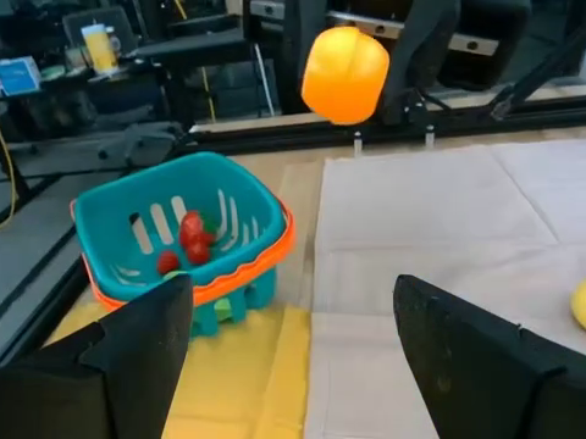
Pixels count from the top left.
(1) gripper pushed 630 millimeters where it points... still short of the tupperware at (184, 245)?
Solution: No.
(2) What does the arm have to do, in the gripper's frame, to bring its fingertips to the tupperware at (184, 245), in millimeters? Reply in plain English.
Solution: Using the gripper's own axes, the move from the fingertips to the tupperware at (184, 245) is 96 millimeters left, 120 millimeters down and 313 millimeters forward.
